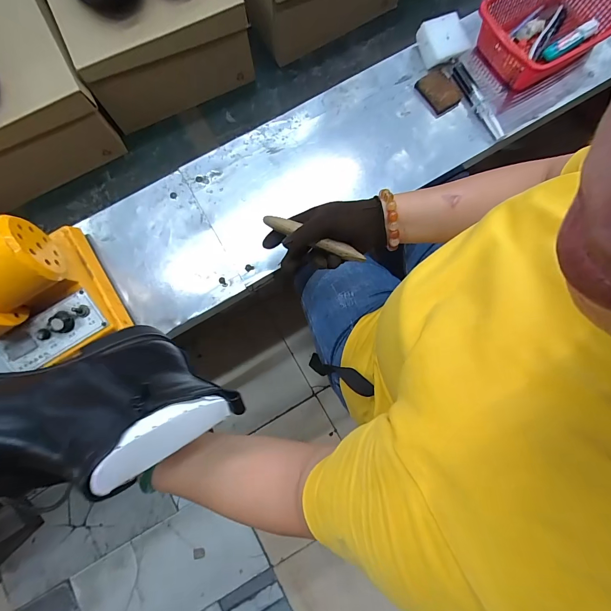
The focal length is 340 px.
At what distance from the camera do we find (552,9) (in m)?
0.575

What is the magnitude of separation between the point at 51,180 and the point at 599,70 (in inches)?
36.71

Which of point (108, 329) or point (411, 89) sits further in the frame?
point (411, 89)

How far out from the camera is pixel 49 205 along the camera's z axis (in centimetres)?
57.4

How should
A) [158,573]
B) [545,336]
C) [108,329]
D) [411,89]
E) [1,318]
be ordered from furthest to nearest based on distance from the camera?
[158,573], [411,89], [108,329], [1,318], [545,336]

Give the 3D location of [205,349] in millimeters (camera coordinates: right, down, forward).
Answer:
(-374, 166, 1266)

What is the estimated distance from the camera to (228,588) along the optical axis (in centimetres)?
112.6

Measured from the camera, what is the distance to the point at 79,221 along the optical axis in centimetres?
54.0

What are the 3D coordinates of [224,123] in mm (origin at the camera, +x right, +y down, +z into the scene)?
(-142, -317, 590)

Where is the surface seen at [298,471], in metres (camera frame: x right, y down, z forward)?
(-0.007, 0.162, 0.332)

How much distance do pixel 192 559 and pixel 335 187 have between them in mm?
1276

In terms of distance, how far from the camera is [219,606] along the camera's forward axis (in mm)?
1113

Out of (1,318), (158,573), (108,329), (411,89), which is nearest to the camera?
(1,318)

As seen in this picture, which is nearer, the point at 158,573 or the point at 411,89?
the point at 411,89

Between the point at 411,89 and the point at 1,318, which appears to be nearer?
the point at 1,318

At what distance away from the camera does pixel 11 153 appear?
1.607 ft

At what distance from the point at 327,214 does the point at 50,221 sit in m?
0.480

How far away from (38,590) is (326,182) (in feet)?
5.180

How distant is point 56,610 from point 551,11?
2.037 metres

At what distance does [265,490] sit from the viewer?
32.8cm

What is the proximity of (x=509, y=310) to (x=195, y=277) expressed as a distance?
42.4 cm

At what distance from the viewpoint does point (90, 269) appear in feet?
1.598

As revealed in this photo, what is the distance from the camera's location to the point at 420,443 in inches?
6.77
